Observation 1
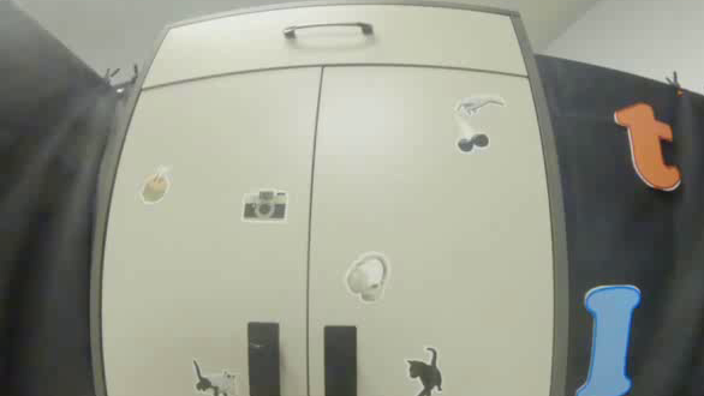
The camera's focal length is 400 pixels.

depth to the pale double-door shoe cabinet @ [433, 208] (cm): 38.3
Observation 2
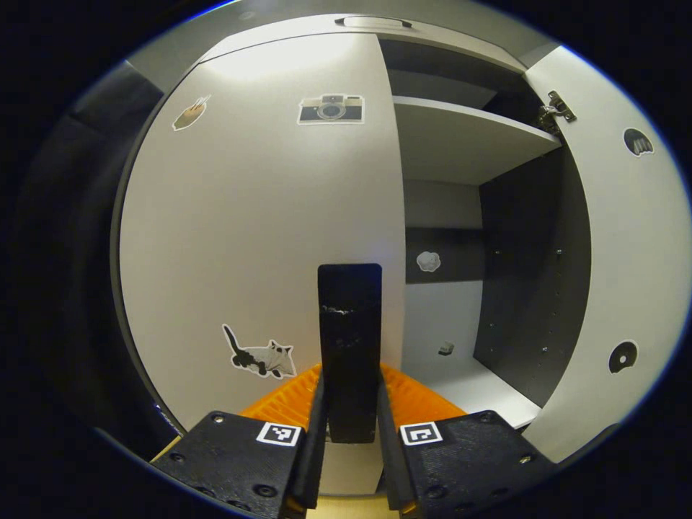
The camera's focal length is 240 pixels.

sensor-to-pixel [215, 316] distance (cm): 14.1
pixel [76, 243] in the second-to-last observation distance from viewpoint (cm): 60.6
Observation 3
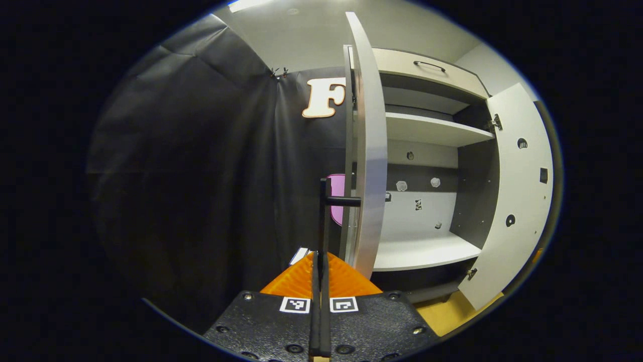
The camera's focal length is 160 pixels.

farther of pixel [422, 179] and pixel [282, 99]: pixel [282, 99]
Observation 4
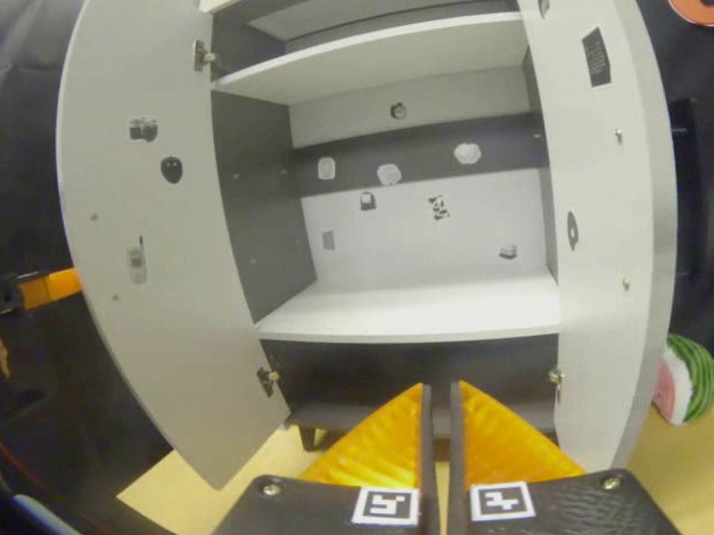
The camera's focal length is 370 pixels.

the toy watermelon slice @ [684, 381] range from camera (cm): 42.2
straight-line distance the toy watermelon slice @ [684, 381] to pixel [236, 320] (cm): 76.5
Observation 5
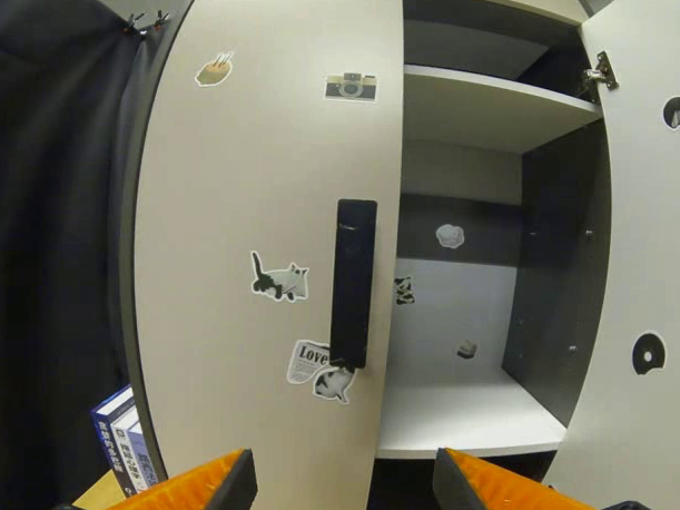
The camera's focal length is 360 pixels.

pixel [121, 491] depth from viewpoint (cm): 46.0
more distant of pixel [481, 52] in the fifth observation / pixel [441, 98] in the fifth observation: pixel [481, 52] in the fifth observation
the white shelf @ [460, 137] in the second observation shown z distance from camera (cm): 21.9
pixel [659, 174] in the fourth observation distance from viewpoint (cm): 11.8
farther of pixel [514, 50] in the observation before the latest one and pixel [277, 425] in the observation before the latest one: pixel [277, 425] in the observation before the latest one
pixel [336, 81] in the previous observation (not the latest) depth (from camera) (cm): 50.0
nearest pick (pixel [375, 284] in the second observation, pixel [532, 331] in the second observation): pixel [375, 284] in the second observation
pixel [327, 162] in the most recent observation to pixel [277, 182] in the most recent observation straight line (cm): 4.7
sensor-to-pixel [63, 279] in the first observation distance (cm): 58.3
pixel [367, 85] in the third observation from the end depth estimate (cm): 12.6
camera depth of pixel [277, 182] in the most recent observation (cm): 29.9
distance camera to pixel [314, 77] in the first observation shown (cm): 45.7
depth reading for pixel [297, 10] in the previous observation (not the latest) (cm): 44.4
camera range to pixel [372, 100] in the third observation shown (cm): 12.7
